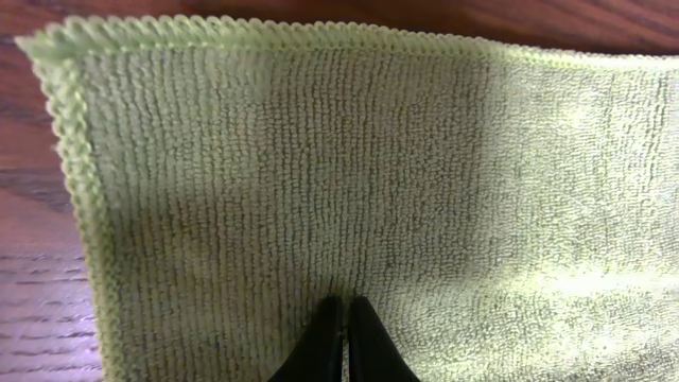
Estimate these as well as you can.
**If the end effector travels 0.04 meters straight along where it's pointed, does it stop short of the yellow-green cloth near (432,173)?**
No

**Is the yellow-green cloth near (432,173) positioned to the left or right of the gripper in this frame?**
Right

